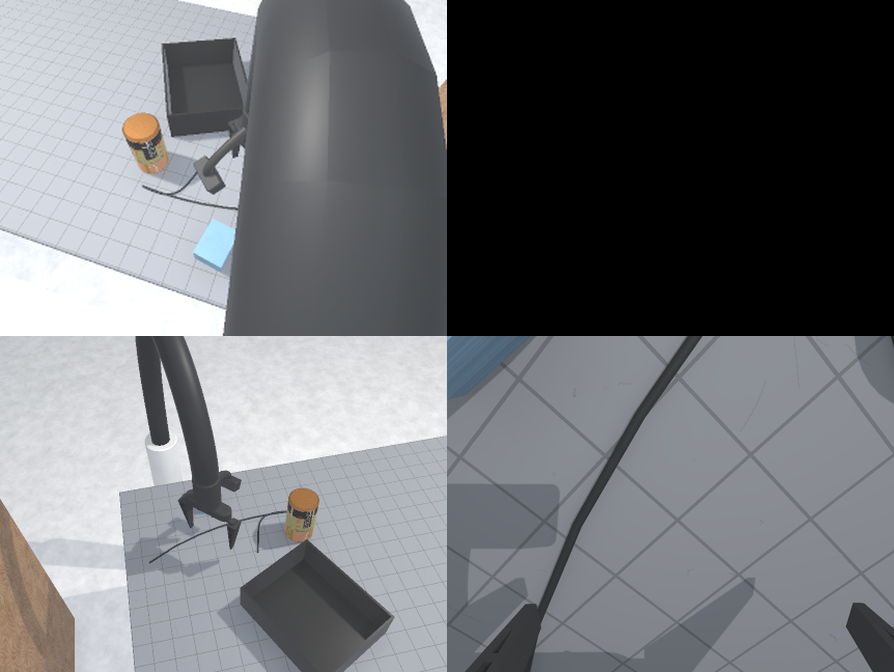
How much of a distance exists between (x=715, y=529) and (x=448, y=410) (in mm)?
118

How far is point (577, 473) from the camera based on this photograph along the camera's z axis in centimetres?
13.6

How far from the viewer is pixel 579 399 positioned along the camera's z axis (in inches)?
4.89

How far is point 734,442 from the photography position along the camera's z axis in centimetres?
13.2

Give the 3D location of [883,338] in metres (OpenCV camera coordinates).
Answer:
(0.076, -0.058, 0.118)

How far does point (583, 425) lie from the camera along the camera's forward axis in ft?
0.421

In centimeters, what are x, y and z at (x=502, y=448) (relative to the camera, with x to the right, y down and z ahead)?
(-6.7, -2.2, 13.1)

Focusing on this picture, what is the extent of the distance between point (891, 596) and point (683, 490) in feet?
0.393

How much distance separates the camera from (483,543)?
0.489 feet

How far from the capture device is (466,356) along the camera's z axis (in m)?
0.092

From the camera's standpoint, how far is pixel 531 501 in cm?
14.1

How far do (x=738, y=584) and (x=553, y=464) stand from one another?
0.333ft

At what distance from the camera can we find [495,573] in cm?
15.6

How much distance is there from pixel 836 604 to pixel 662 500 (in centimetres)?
10.4

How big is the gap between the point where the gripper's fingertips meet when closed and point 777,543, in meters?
0.061

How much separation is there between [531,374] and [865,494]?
14.3 centimetres

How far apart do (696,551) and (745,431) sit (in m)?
0.058

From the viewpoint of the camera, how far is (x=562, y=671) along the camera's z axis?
0.184 m

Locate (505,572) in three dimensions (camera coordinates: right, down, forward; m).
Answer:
(-0.078, 0.032, 0.156)
